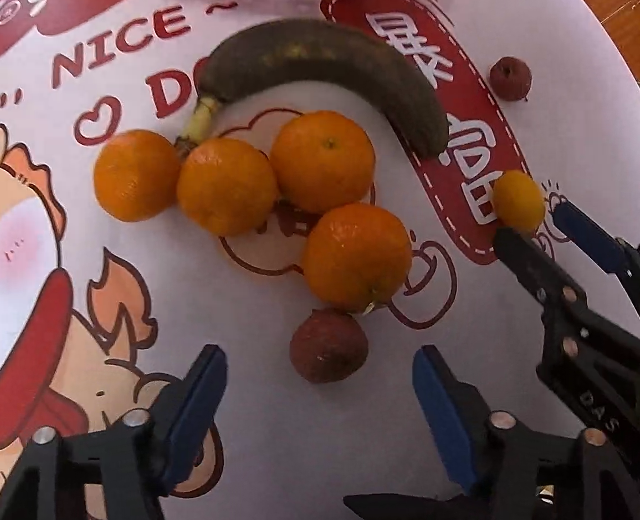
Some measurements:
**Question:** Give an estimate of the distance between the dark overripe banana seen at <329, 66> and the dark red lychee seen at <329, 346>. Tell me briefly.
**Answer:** About 13.3 cm, straight-line.

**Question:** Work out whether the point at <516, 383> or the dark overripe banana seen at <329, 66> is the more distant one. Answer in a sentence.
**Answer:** That's the point at <516, 383>.

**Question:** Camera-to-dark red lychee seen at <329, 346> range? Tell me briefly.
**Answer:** Depth: 12.7 cm.

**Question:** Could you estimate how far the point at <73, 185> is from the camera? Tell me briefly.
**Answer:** Close to 13.5 cm.

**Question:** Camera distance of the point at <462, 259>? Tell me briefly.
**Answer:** 17.6 cm.

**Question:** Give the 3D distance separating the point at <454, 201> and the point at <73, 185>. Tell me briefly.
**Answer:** About 20.4 cm, straight-line.

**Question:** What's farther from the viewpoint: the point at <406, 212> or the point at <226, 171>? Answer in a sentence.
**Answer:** I'd go with the point at <406, 212>.

